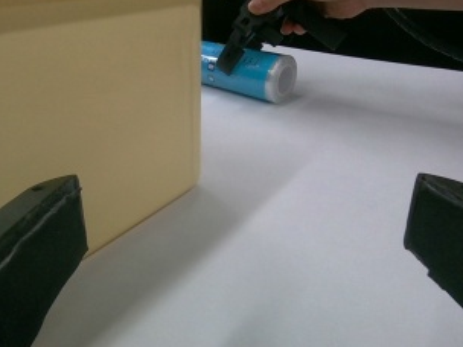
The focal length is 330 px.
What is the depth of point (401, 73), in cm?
52.1
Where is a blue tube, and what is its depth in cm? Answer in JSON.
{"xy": [262, 79], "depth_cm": 39.2}
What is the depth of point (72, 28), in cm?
14.5
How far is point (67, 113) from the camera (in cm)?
15.8
